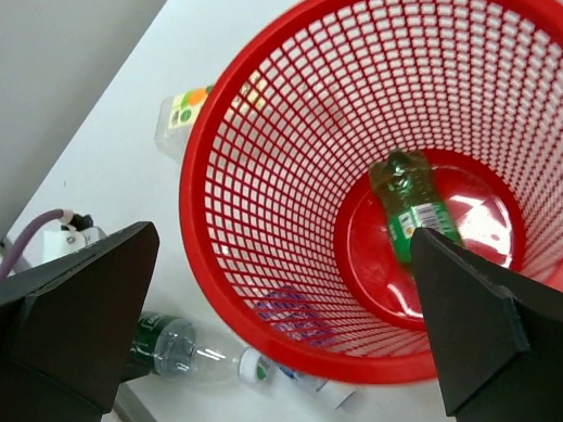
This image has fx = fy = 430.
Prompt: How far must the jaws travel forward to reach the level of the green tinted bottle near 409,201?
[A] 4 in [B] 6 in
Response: [B]

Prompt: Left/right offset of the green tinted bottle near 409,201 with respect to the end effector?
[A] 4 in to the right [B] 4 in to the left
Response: [A]

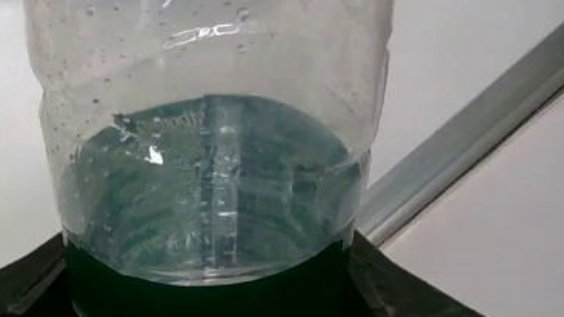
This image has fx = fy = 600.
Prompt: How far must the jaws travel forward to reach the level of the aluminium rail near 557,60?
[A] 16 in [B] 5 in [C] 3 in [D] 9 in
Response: [D]

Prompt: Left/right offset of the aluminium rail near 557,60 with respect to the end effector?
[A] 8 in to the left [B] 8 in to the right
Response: [B]

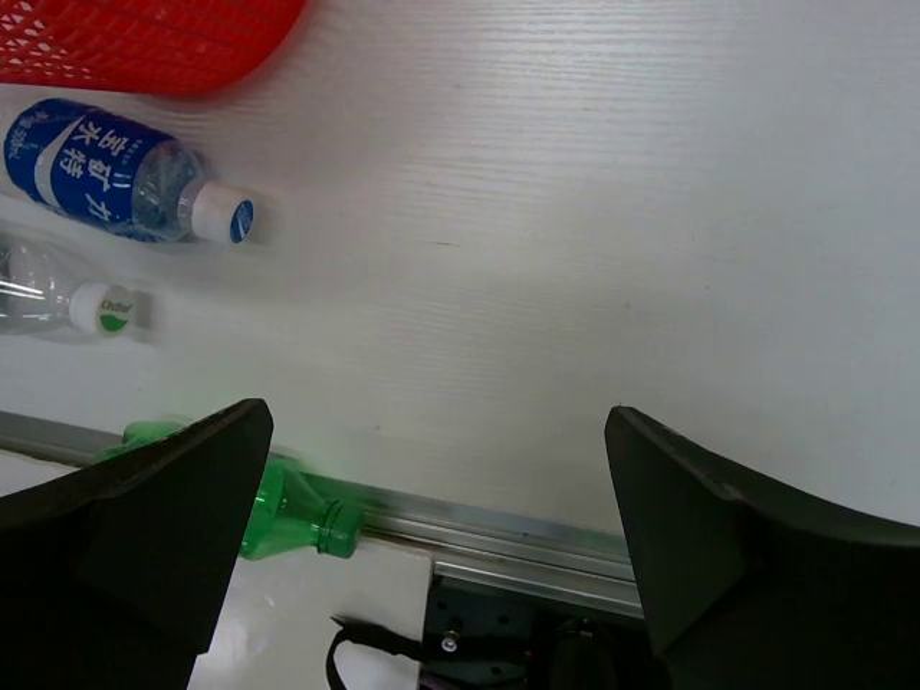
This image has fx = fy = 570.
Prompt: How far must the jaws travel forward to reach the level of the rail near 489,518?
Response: 2 in

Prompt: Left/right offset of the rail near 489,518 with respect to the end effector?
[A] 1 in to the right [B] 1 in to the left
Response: [A]

